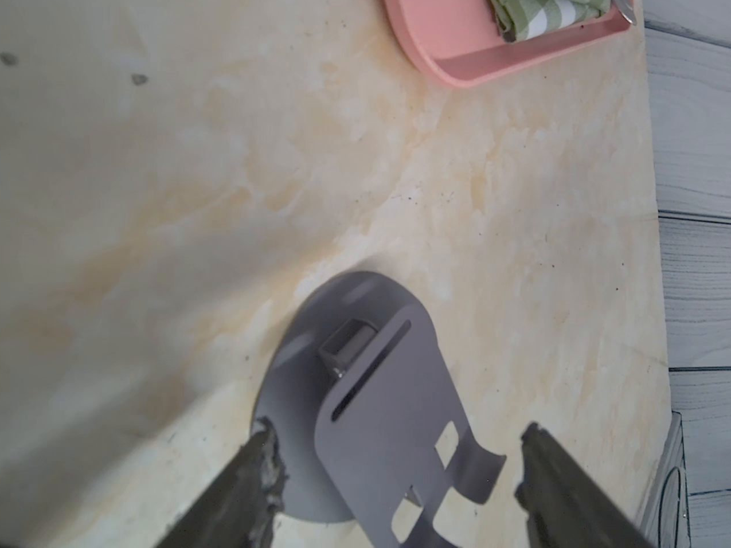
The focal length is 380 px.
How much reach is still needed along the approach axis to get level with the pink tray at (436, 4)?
~0.120 m.
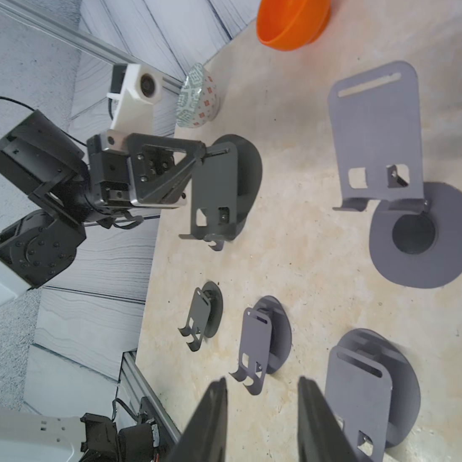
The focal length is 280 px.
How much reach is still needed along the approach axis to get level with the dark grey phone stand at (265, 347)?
~0.171 m.
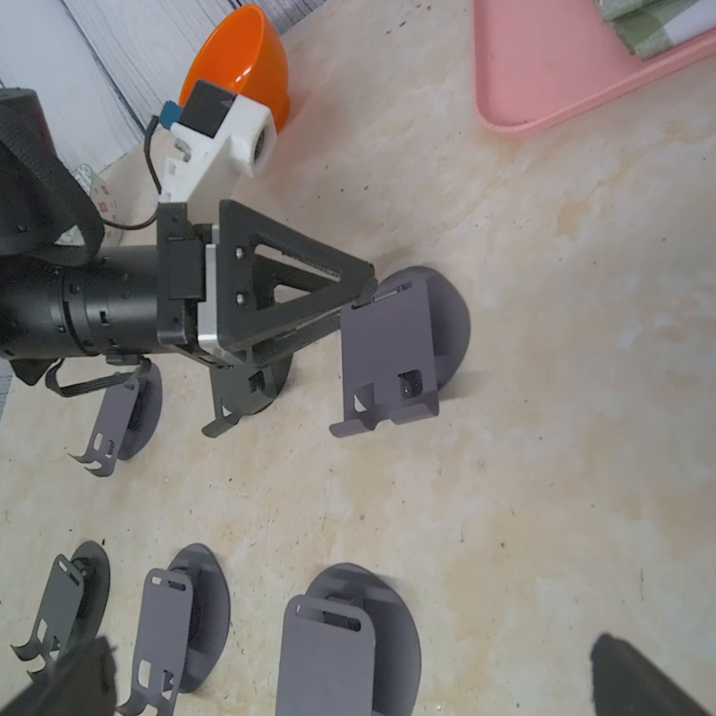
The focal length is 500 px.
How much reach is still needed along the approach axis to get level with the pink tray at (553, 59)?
~0.254 m.
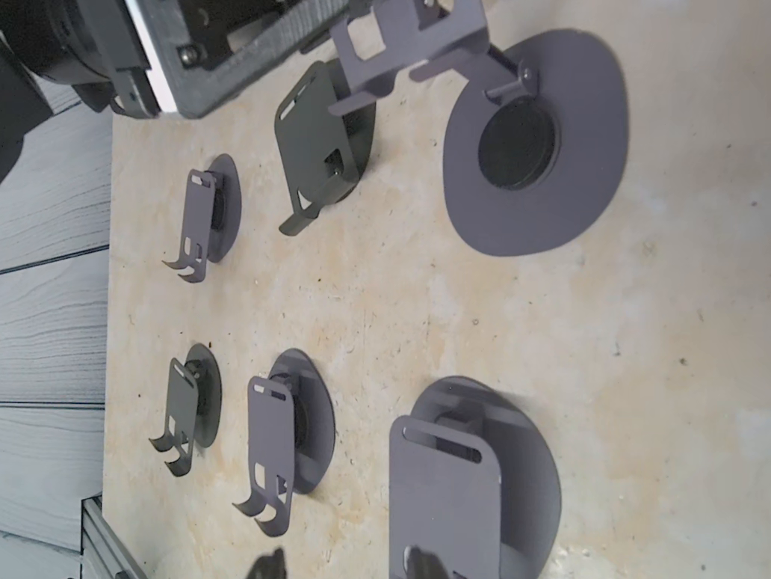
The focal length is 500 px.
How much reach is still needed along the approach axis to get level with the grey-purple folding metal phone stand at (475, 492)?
~0.080 m.
